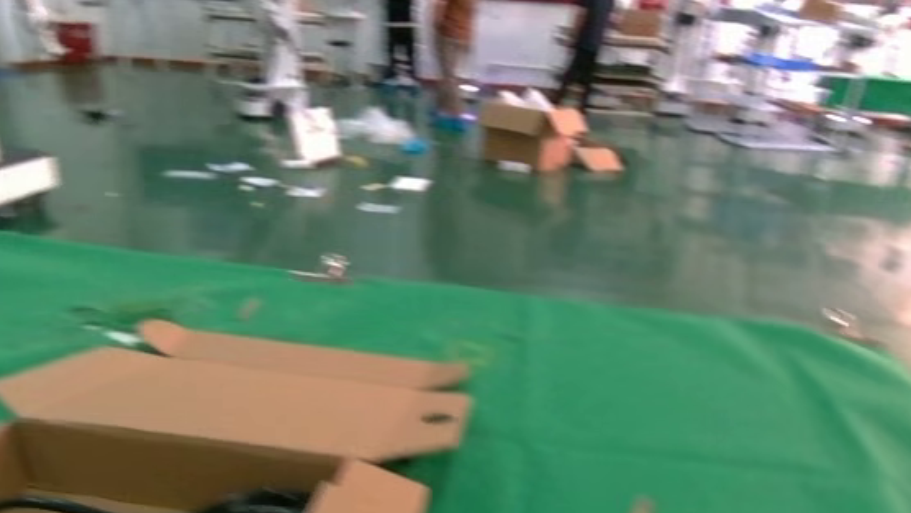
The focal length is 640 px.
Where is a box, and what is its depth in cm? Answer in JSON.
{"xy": [526, 135], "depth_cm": 407.8}
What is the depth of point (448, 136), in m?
4.76
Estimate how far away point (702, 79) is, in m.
5.17
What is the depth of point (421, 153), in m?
4.30
